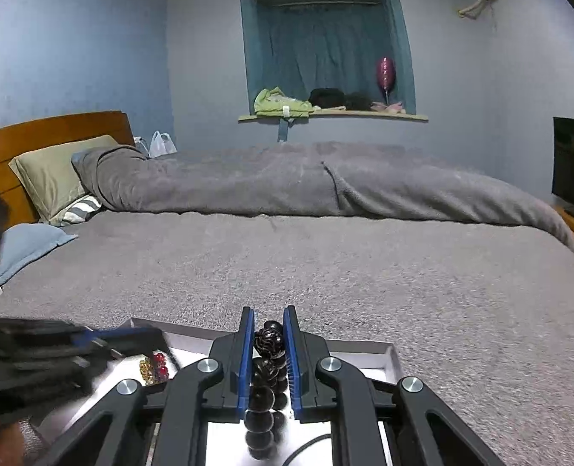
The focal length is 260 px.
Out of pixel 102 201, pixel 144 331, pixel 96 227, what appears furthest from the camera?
pixel 102 201

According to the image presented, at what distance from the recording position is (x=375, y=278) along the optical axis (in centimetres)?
37.3

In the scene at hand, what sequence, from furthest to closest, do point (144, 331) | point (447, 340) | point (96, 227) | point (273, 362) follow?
point (96, 227) → point (447, 340) → point (144, 331) → point (273, 362)

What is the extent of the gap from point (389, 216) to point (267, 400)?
0.58m

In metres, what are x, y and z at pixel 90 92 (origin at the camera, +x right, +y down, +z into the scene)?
(-1.264, -0.975, 1.189)

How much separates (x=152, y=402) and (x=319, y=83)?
2921mm

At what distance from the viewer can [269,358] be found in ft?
0.35

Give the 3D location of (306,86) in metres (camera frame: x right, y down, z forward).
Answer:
(0.228, -1.563, 2.473)

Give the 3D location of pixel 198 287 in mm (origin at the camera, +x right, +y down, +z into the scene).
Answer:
(-138, 84, 386)

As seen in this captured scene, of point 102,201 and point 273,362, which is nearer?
point 273,362

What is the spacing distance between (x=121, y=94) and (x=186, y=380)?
2151 mm

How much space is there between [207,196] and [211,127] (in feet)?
5.77

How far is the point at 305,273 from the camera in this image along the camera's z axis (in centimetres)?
40.4

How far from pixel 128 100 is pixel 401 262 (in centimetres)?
211.4

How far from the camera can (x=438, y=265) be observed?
1.269 feet

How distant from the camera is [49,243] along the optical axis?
56.9 cm

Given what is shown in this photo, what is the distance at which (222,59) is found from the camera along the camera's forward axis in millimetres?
1947

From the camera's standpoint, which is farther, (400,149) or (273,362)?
(400,149)

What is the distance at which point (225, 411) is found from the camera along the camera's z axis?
57mm

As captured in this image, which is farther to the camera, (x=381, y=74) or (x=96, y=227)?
(x=381, y=74)

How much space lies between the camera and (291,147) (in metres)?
1.18

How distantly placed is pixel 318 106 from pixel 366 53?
3.425ft

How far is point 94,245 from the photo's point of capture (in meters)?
0.58
